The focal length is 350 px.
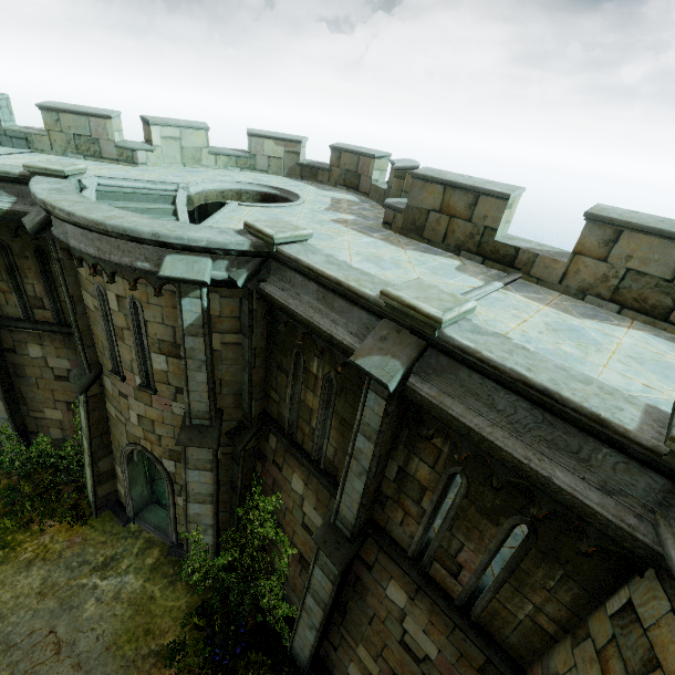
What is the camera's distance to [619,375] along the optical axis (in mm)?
4420

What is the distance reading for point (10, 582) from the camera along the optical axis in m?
10.1

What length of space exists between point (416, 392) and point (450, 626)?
447 cm

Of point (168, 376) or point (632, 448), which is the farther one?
point (168, 376)

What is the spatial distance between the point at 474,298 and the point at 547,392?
7.73ft

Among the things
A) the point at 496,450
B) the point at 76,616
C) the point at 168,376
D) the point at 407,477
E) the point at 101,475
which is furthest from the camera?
the point at 101,475

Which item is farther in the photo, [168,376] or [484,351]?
[168,376]

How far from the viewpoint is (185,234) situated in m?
6.31

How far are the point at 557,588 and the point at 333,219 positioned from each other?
839 cm

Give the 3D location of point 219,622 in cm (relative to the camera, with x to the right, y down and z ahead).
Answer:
(-312, 753, 942)

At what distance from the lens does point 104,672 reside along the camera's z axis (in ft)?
29.0

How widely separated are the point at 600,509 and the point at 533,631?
2.74 metres

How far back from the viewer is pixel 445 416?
15.3 ft

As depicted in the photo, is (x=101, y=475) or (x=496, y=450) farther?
(x=101, y=475)

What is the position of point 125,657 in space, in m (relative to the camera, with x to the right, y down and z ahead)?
(-5.44, 8.22, 9.12)

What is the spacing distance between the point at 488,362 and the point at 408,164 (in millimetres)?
7155

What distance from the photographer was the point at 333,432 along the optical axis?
23.5ft

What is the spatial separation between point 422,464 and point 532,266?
440 centimetres

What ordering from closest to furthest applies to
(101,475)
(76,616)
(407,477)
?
(407,477) < (76,616) < (101,475)

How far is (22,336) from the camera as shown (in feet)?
36.8

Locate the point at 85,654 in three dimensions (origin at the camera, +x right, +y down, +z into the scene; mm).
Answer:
(-6430, 8090, 9060)

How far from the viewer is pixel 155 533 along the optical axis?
11.7m

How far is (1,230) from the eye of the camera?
31.2ft
